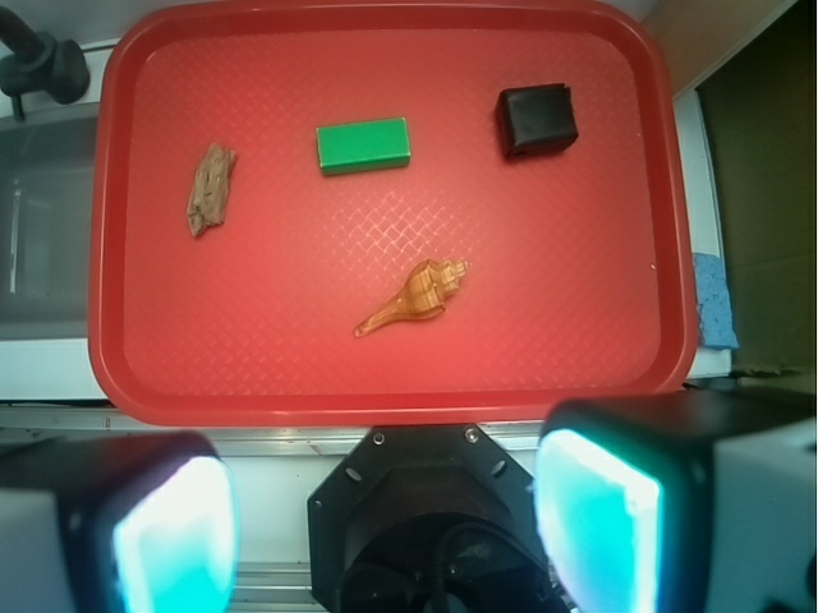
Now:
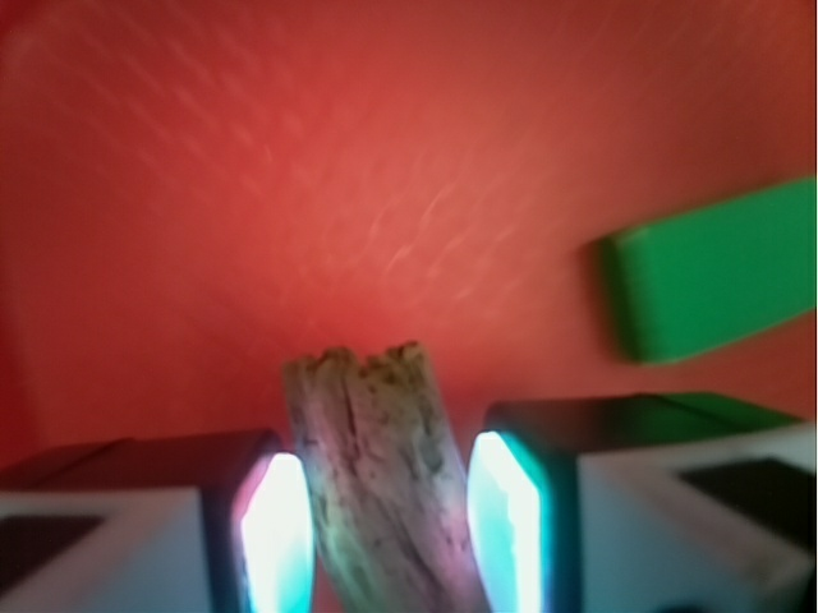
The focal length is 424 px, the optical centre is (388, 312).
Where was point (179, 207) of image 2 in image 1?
[201, 109]
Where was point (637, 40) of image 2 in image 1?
[353, 79]
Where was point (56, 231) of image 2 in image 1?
[161, 110]
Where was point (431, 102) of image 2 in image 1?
[282, 91]
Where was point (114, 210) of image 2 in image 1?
[181, 107]
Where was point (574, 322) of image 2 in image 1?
[314, 163]
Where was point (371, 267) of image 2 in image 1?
[253, 135]
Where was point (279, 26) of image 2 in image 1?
[243, 63]
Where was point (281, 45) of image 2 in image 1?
[242, 68]
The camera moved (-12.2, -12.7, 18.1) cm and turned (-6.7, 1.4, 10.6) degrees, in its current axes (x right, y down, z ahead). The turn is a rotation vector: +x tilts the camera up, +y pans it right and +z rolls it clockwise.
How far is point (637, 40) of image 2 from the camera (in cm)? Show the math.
In image 1: (353, 79)
Lens distortion: too large to triangulate
Depth ≈ 9.1 cm
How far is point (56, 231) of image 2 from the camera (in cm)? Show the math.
In image 1: (161, 110)
Lens distortion: too large to triangulate
Depth ≈ 9.1 cm
